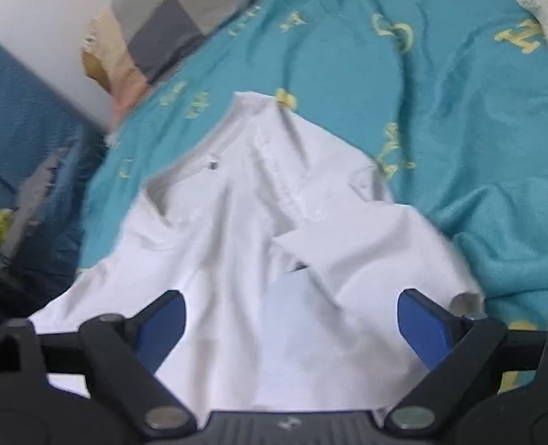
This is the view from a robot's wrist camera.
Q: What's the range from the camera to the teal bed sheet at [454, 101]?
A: 0.341 meters
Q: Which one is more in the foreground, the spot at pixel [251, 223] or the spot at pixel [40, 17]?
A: the spot at pixel [251, 223]
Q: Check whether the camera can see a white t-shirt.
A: yes
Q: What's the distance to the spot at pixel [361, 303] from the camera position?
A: 0.246 meters
